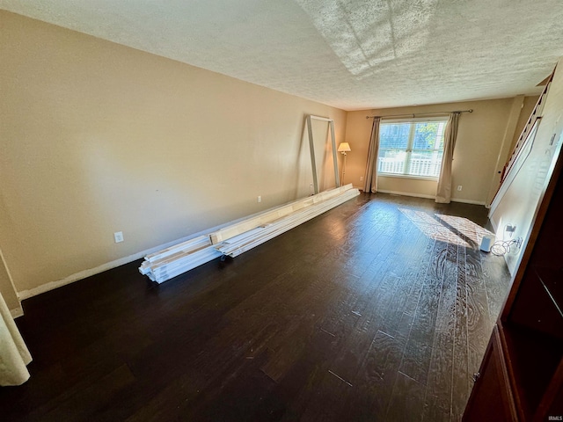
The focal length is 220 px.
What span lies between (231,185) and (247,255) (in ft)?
4.18

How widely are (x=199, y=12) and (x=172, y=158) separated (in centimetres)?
157

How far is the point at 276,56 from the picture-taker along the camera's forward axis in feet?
7.92

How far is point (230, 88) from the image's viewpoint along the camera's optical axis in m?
3.20

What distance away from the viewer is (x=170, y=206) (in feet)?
9.29

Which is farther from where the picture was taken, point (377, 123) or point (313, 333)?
point (377, 123)

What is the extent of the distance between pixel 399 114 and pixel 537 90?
2.36m

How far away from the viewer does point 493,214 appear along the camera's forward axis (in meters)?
4.05

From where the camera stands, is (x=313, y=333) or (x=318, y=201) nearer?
(x=313, y=333)

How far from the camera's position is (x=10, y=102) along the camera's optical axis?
1.71 meters

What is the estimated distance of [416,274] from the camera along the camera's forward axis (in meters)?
2.39

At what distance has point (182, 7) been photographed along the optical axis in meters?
1.55

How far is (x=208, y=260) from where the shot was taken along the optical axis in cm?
264

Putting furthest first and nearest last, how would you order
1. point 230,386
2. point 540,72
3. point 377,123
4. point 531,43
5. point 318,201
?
point 377,123, point 318,201, point 540,72, point 531,43, point 230,386

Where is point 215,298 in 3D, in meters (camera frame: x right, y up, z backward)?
(-0.59, -0.79, -2.00)

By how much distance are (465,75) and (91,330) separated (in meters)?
4.96

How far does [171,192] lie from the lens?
281 cm

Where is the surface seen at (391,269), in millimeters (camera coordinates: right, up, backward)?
(1227, -655, -2486)

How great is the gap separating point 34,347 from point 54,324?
0.20 metres

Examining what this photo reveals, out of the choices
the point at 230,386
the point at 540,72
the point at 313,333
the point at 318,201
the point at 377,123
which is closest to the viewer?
the point at 230,386

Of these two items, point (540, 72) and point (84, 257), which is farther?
point (540, 72)

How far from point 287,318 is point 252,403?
640 mm

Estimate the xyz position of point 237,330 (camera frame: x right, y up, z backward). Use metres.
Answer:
(-0.33, -0.89, -1.67)
